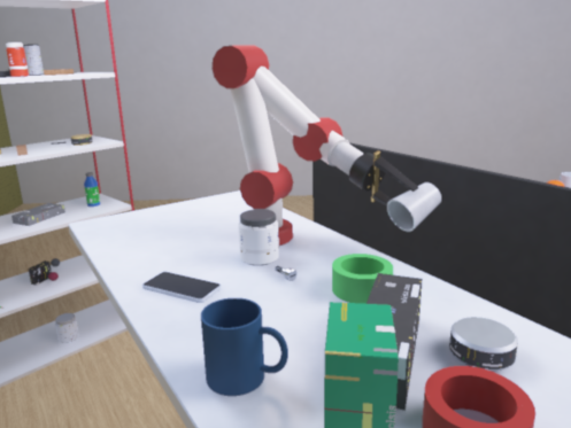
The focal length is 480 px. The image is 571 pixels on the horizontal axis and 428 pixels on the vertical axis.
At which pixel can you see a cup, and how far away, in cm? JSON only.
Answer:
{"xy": [416, 205], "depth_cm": 89.4}

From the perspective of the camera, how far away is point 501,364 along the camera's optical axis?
63.9 cm

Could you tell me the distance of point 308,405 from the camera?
58.7 centimetres

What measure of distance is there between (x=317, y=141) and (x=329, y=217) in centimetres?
60.7

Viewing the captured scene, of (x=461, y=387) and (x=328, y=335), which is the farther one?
(x=461, y=387)

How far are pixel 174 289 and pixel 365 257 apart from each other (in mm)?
355

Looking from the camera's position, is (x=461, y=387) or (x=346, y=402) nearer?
(x=346, y=402)

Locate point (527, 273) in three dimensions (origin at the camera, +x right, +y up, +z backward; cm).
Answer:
(52.4, -12.9, -105.7)

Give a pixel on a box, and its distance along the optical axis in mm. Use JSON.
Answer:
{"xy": [360, 391], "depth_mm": 421}

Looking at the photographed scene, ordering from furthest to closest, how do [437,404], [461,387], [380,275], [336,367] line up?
[380,275] > [461,387] > [437,404] > [336,367]

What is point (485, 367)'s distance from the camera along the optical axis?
0.64 m

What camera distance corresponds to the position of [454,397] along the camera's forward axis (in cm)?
57.2

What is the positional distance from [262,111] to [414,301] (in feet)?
1.74

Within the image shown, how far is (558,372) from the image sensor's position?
0.64 metres

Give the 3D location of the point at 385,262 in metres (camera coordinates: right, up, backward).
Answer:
(0.178, -0.086, -0.861)

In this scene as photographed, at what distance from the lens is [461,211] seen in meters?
1.17

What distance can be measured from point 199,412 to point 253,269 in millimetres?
403

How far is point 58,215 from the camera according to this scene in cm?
198.2

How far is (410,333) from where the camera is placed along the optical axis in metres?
0.60
